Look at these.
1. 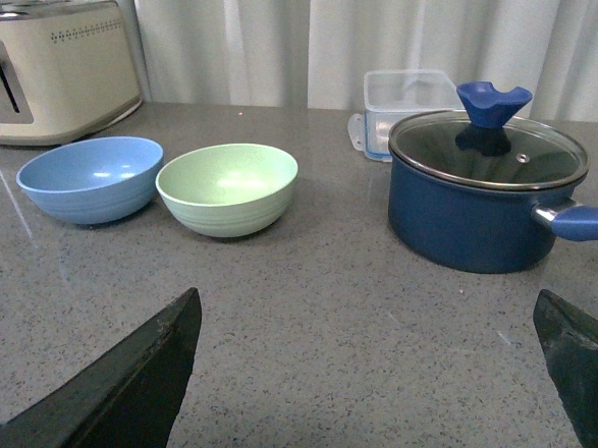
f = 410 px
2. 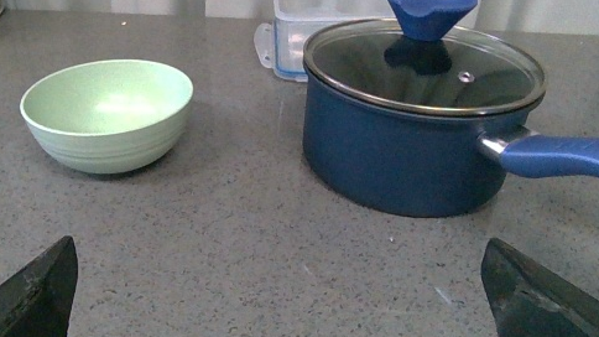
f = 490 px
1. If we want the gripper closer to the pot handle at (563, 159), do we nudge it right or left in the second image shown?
right
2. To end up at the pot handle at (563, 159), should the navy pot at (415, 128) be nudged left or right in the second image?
right
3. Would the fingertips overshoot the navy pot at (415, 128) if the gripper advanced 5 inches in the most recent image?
no
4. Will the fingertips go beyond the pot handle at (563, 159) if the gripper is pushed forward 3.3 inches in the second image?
no
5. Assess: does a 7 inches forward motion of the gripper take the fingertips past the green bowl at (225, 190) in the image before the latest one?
no
